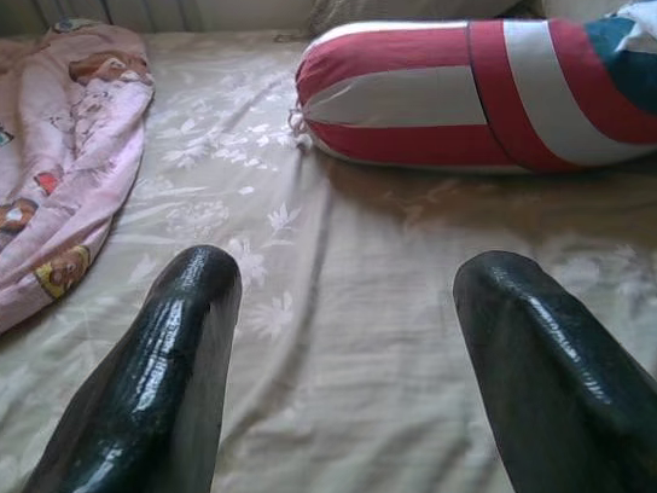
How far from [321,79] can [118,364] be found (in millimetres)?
673

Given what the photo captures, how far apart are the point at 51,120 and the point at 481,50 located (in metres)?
0.698

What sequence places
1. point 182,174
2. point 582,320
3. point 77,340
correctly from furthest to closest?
point 182,174
point 77,340
point 582,320

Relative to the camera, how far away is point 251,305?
0.535 metres

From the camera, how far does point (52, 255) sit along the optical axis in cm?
54.4

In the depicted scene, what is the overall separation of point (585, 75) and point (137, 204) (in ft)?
2.014

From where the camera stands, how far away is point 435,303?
537 mm

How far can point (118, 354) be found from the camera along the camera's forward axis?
0.065 metres

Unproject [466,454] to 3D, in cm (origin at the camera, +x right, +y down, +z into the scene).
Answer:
(11.3, 17.2, 40.3)

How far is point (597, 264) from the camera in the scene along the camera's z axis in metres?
0.584

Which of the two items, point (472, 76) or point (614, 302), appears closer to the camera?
point (614, 302)

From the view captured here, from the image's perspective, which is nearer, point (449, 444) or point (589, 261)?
point (449, 444)

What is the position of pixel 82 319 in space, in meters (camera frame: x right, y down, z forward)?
(-0.268, 0.080, 0.517)

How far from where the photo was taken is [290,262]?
1.933 feet

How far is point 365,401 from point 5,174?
63.4 cm

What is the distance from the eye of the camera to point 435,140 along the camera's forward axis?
0.662 m

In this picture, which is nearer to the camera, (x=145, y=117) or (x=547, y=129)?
(x=547, y=129)

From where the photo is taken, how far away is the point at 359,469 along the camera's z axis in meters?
0.394

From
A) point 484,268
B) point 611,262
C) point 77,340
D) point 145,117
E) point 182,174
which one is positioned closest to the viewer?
point 484,268

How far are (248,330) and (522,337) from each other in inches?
17.80

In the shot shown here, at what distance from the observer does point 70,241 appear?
0.566m

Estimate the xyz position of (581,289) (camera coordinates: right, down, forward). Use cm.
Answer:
(28.3, 4.8, 55.2)

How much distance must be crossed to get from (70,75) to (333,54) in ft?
1.895
